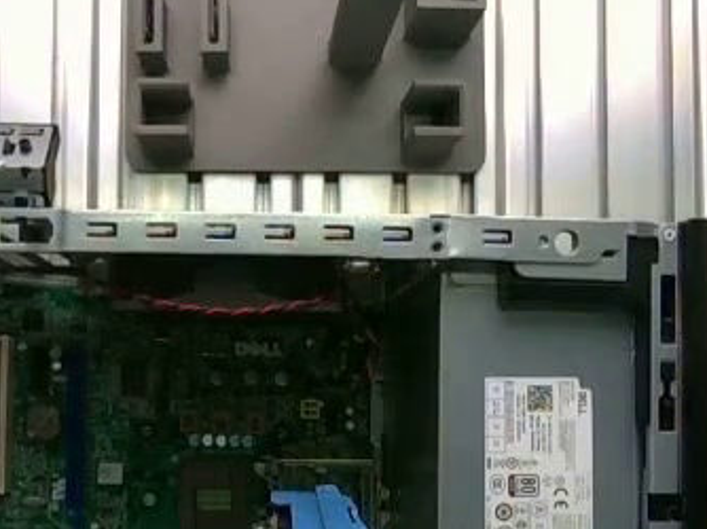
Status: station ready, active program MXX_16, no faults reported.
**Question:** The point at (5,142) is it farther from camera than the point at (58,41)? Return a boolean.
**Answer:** False

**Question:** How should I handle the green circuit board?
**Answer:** Hold it by its edges and ground yourself first so that static doesn't damage it.

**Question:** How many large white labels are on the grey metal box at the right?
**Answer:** There is one large white label on it.

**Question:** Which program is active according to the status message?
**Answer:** The active program is MXX_16.

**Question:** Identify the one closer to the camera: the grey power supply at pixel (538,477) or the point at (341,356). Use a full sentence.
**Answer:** Between the grey power supply at pixel (538,477) and the point at (341,356), the one closer to the camera is the grey power supply at pixel (538,477).

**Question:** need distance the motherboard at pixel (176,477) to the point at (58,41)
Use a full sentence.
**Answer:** From the motherboard at pixel (176,477) to the point at (58,41) it is 0.264m.

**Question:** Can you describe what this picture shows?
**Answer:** It shows the inside of an open computer case with a green circuit board and a grey metal box with a label, next to a grey fixture on a ridged metallic surface.

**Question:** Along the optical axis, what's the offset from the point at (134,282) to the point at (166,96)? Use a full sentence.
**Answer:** Compared with the point at (134,282), the point at (166,96) is farther from the lens by 0.137m.

